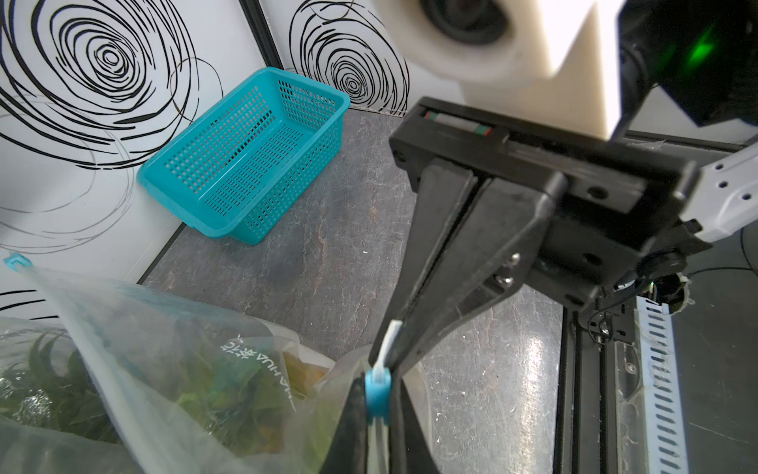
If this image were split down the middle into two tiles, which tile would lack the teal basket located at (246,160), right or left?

right

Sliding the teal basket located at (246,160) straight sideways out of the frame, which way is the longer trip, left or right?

right

